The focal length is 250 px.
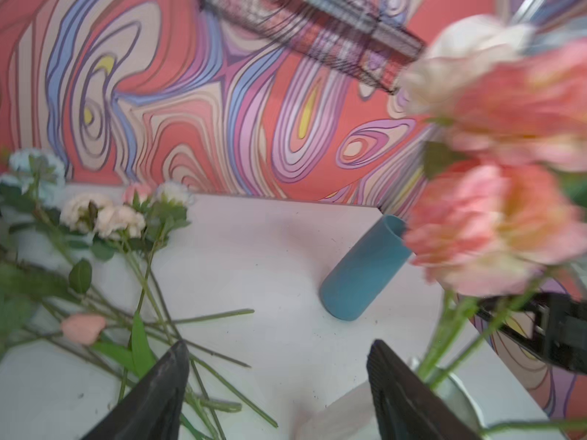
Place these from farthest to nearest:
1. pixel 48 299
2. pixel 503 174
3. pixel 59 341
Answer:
1. pixel 48 299
2. pixel 59 341
3. pixel 503 174

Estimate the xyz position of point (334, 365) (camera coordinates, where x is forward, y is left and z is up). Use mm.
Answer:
(444, -70, -240)

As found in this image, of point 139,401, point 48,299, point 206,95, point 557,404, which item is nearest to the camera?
point 139,401

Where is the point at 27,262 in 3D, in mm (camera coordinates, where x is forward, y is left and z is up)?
(354, 411, -62)

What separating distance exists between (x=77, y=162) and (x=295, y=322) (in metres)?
0.56

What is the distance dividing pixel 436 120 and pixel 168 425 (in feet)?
0.64

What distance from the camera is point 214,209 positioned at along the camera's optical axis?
1.986 feet

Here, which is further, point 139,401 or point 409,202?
point 409,202

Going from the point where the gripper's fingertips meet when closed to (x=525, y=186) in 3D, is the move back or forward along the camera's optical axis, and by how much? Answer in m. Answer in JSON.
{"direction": "forward", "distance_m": 0.037}

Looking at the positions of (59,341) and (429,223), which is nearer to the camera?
(429,223)

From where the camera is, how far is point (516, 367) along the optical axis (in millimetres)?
645

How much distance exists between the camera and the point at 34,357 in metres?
0.29

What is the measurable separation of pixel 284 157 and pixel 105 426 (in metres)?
0.69

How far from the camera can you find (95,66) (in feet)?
1.38

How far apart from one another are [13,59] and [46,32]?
71 millimetres

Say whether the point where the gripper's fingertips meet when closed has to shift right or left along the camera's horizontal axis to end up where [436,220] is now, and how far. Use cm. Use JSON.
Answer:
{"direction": "right", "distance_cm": 8.5}

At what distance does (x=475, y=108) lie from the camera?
139 millimetres

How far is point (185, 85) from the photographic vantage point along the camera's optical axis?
1.640 ft

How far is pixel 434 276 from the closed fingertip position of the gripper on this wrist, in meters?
0.10

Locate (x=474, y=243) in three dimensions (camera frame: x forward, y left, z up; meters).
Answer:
(0.134, -0.093, -0.011)

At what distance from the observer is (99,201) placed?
1.376 feet

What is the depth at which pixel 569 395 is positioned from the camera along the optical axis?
1.870 feet

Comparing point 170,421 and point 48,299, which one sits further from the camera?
point 48,299

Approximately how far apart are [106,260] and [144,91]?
318mm

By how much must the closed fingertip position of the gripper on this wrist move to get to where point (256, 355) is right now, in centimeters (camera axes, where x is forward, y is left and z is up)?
(30.6, 5.5, -15.8)

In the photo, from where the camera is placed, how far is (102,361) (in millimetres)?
314

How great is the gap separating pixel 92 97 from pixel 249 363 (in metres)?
0.54
